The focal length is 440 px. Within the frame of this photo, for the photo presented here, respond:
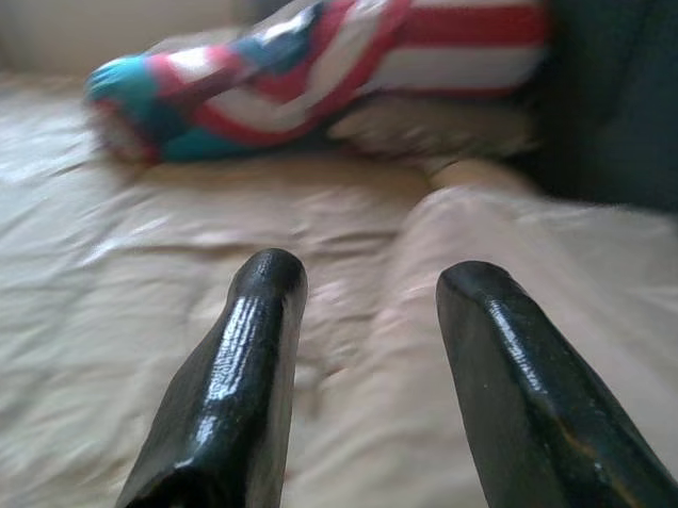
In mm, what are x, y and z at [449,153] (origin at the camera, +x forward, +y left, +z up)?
(889, -230, 208)

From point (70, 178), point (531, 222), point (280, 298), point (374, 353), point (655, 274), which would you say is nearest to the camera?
point (280, 298)

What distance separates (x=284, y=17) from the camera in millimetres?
976

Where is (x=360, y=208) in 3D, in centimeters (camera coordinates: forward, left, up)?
(77.7, -4.1, 8.2)

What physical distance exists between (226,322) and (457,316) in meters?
0.05

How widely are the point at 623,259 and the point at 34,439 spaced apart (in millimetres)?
620

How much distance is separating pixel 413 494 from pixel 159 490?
239 millimetres

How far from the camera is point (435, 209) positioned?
591 mm

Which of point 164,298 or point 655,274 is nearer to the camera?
point 655,274

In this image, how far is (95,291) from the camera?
0.55m

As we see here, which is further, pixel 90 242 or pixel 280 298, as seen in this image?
pixel 90 242

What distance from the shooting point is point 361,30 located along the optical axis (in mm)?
756

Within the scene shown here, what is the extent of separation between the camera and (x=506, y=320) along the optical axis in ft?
0.24

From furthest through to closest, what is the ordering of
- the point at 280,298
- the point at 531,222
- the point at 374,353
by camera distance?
the point at 531,222 > the point at 374,353 > the point at 280,298

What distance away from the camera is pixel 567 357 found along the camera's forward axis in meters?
0.07

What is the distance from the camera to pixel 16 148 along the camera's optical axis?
85.4 cm

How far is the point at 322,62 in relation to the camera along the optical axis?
0.79m

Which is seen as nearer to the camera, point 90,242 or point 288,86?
point 90,242

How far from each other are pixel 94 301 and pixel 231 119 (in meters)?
0.44

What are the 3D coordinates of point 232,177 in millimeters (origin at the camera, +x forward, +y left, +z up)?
(833, 204, 148)

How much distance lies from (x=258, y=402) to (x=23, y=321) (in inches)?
22.24

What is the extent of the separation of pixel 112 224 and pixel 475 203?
55.1 cm

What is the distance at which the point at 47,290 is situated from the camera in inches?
21.37
